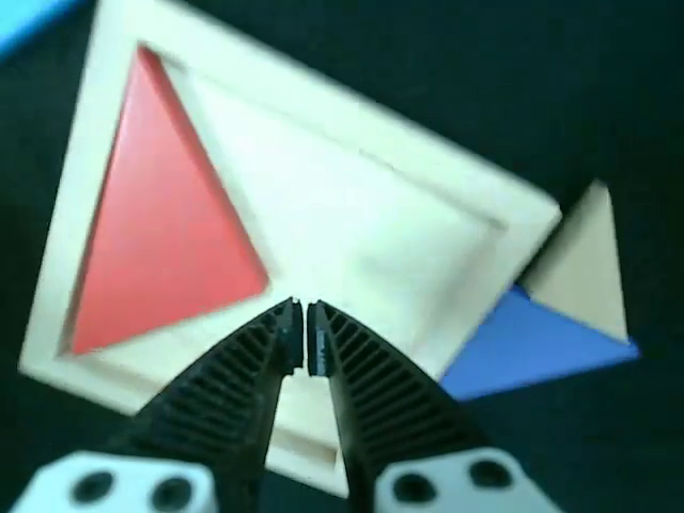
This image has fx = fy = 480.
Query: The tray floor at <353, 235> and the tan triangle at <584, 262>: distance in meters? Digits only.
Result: 0.063
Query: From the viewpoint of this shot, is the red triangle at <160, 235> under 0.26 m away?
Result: Yes.
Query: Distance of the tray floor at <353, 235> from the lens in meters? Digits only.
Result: 0.139
